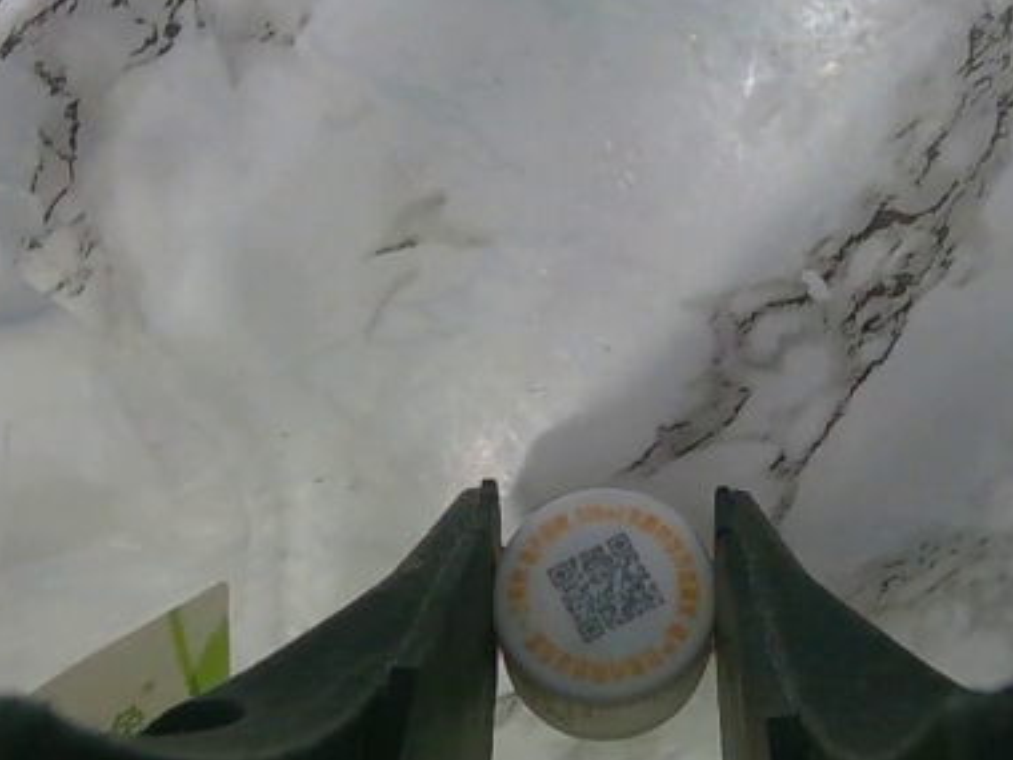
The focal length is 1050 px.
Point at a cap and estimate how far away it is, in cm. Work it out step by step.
Location: (603, 590)
Edges: (603, 489), (603, 737)
Size in pixels = 737 - 489 = 248 px
Physical size ~ 3.2 cm
Depth = focal length * physical size / size in pixels = 1050 * 3.2 / 248 = 13.5 cm
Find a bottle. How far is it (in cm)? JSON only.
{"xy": [22, 484], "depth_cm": 17.4}
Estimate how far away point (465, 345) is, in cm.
15.8
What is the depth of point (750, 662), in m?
0.09
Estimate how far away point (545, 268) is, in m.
0.15
